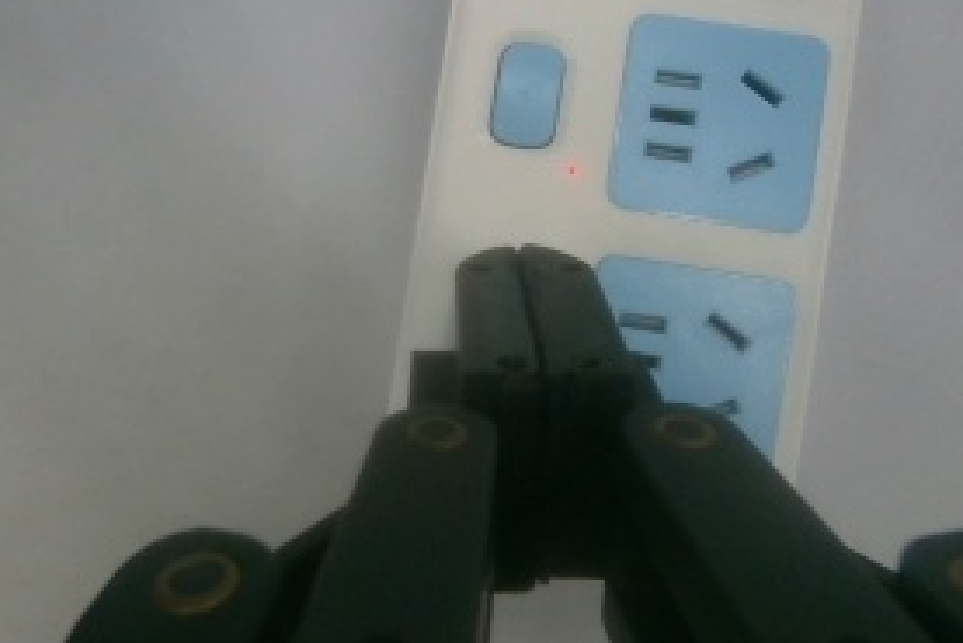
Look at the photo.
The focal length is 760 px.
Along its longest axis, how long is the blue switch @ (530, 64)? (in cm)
1.9 cm
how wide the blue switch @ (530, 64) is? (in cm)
1.1 cm
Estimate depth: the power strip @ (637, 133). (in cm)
13.2 cm
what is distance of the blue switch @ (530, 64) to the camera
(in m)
0.133 m
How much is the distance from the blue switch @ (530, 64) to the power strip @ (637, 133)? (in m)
0.022 m
